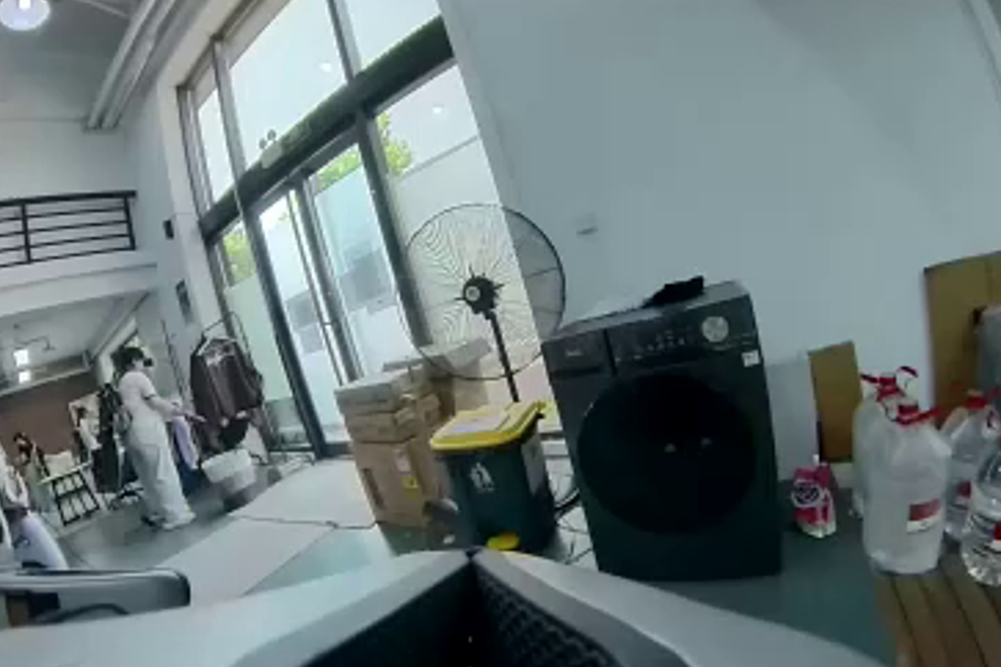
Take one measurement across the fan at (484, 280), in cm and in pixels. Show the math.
Real size ≈ 87.8 cm
Endpoints: (441, 367), (518, 214)
Apparent size = √((518 − 441)² + (367 − 214)²) = 171 px
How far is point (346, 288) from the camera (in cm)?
322.5
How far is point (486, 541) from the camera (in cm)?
167.9
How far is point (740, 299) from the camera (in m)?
0.944
